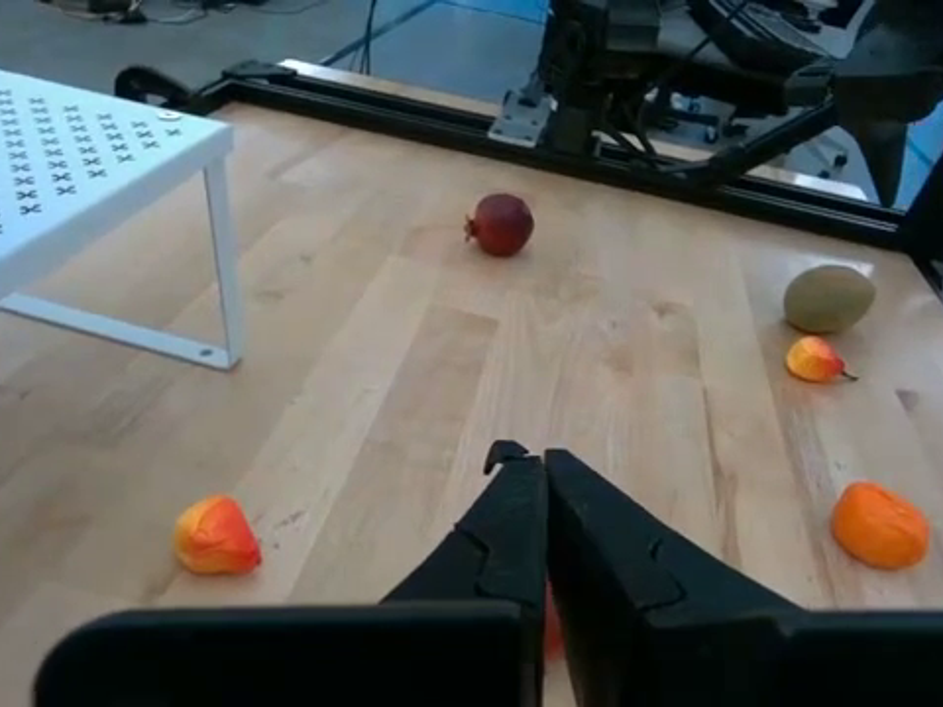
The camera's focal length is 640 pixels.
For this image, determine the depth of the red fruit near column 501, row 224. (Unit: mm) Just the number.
487
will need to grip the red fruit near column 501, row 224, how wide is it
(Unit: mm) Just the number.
47
